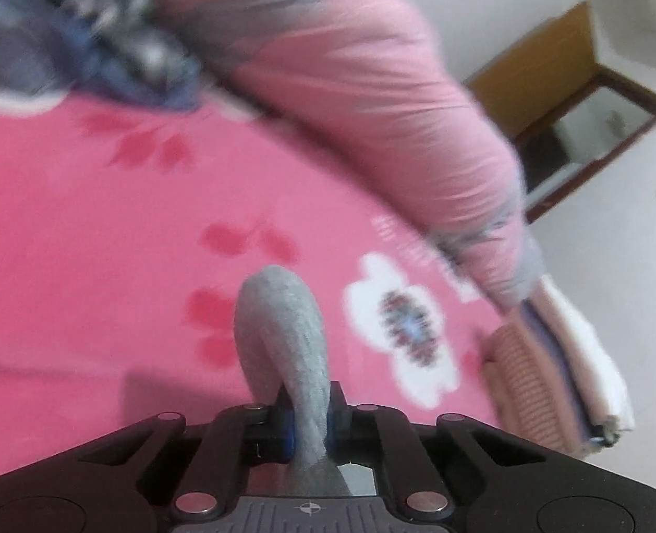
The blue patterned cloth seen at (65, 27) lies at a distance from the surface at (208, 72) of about 30.0 cm.
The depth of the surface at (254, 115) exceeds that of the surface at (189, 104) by 12.7 cm.
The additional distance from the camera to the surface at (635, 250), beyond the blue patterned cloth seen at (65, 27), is 123.1 cm.
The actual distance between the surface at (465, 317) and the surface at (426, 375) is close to 32.1 cm.
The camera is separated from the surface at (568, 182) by 198.0 cm.
